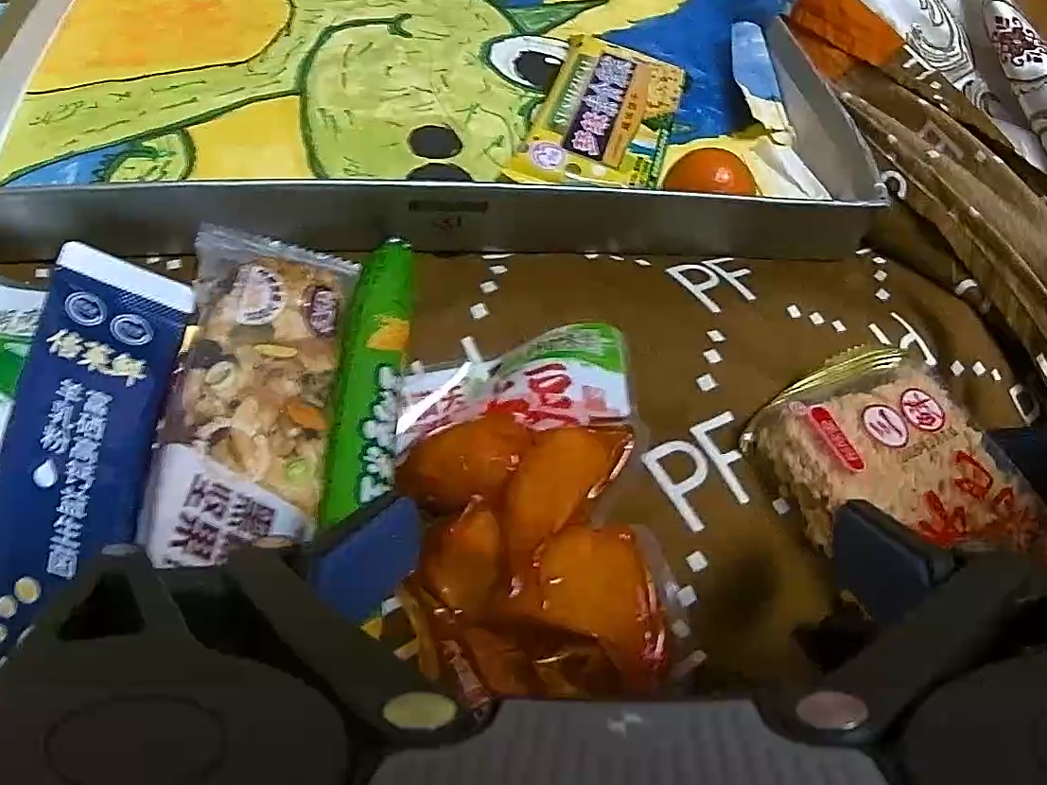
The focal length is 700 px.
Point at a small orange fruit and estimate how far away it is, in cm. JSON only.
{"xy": [709, 174], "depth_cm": 23.6}
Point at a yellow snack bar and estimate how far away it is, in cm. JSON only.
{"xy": [603, 117], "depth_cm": 26.5}
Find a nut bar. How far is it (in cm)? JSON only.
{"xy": [263, 392], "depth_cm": 13.9}
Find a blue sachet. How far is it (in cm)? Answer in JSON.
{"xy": [83, 420], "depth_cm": 12.7}
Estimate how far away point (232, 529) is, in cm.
11.3
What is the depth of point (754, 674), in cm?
14.5
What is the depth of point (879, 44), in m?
0.33
